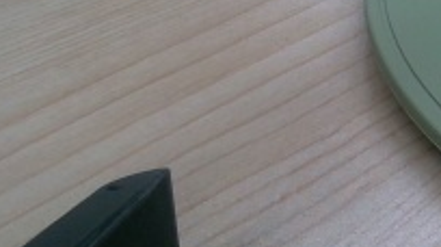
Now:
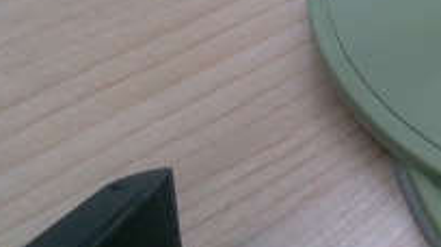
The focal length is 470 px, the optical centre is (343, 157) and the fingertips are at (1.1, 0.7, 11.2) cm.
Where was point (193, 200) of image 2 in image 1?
[247, 191]
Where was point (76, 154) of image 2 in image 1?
[129, 146]
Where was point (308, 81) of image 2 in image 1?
[357, 74]
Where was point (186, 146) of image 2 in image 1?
[238, 138]
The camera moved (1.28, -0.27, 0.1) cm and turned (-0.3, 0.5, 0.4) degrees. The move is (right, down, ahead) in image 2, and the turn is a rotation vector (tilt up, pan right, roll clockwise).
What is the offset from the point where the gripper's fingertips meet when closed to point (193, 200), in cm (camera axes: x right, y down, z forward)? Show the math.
Same point in image 1: (247, 191)
Lens distortion: small
Without the rotation = (247, 191) rotated by (0.3, -0.5, -0.4) degrees = (243, 189)
Parallax in x = 243 − 193 = 50 px
Pixels from centre = 243 − 343 = -100 px
Depth = (focal length × move right − pixels from centre × move ahead) / parallax = (470 × 1.28 − (-100) × 0.1) / 50 = (601.6 − (-10)) / 50 = 611.6 / 50 = 12.2 cm
Right of the camera = (x − centre x) × depth / focal length = (193 − 343) × 12.2 / 470 = -3.9 cm
Down from the camera = (y − centre y) × depth / focal length = (200 − 157) × 12.2 / 470 = 1.1 cm
From the fingertips = (right, down, depth) − fingertips = (-3.9, 1.1, 12.2) − (1.1, 0.7, 11.2) = (-5.0, 0.4, 1.0) cm
Is that point where the fingertips would close? maybe
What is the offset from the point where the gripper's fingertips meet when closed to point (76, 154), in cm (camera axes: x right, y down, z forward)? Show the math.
Same point in image 1: (129, 146)
Lens distortion: small
Without the rotation = (129, 146) rotated by (0.3, -0.5, -0.4) degrees = (124, 145)
Parallax in x = 124 − 76 = 48 px
Pixels from centre = 124 − 343 = -219 px
Depth = (focal length × move right − pixels from centre × move ahead) / parallax = (470 × 1.28 − (-219) × 0.1) / 48 = (601.6 − (-21.9)) / 48 = 623.5 / 48 = 13.0 cm
Right of the camera = (x − centre x) × depth / focal length = (76 − 343) × 13.0 / 470 = -7.4 cm
Down from the camera = (y − centre y) × depth / focal length = (154 − 157) × 13.0 / 470 = -0.1 cm
From the fingertips = (right, down, depth) − fingertips = (-7.4, -0.1, 13.0) − (1.1, 0.7, 11.2) = (-8.5, -0.8, 1.8) cm
Is that point where the fingertips would close? no
